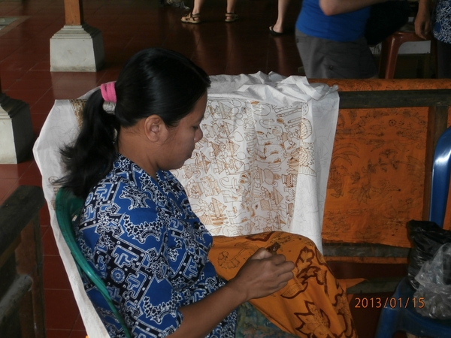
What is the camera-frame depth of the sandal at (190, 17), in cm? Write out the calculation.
Opposite edges: (181, 18), (200, 20)
Actual size across the line of sight: about 19.4 cm
Size in pixels = sqrt((200 - 181)^2 + (20 - 18)^2) = 19 px
Focal length: about 880 px
Depth = focal length * actual size / size in pixels = 880 * 19.4 / 19 = 898.5 cm
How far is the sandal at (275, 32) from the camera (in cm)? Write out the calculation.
Opposite edges: (269, 26), (281, 35)
Actual size across the line of sight: about 13.5 cm
Size in pixels = sqrt((281 - 269)^2 + (35 - 26)^2) = 15 px
Depth = focal length * actual size / size in pixels = 880 * 13.5 / 15 = 792.0 cm
